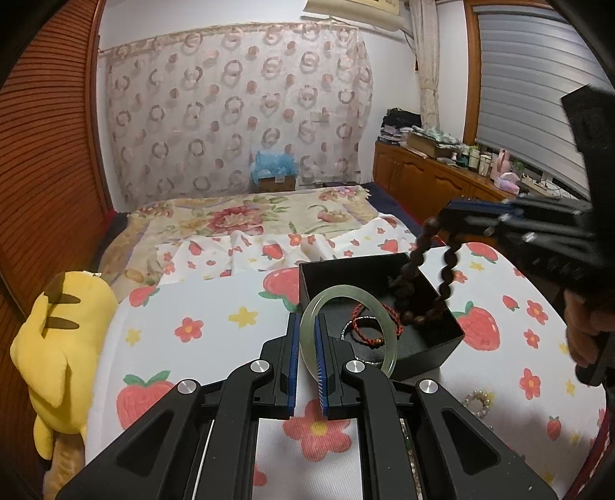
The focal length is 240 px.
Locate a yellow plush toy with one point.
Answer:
(58, 347)

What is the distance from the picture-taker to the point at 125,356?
193 millimetres

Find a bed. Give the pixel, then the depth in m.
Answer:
[215,338], 0.231 m

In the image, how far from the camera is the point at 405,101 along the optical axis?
179.3 cm

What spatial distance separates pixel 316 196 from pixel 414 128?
40.22 inches

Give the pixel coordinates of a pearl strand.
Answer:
[477,404]

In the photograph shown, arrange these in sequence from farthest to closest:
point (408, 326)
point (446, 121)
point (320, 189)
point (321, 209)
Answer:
1. point (446, 121)
2. point (320, 189)
3. point (321, 209)
4. point (408, 326)

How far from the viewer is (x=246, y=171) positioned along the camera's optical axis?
1887 millimetres

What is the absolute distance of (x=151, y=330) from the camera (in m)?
0.228

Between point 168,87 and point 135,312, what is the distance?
6.350 feet

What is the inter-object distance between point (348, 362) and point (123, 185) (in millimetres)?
2298

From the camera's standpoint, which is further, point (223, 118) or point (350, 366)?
point (223, 118)

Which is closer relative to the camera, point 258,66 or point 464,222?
point 464,222

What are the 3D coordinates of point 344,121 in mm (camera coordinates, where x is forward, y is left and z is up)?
(1806, -325, 1231)

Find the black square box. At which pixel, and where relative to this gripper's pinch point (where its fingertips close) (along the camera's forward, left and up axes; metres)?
(429, 354), offset (0.035, -0.101, -0.041)

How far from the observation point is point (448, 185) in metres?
1.343

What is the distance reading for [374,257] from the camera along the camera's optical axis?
0.844 ft

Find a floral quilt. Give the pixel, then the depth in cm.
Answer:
(238, 215), 110.2 cm

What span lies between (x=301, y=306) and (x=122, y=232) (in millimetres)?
1009

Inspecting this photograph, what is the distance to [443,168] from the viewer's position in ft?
4.440

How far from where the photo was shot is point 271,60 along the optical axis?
1.369 m

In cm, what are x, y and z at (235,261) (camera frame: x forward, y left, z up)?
(69.6, 21.7, 0.0)

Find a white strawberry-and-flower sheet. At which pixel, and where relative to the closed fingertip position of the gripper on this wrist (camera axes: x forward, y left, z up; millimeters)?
[185,293], offset (152, 162, -7)
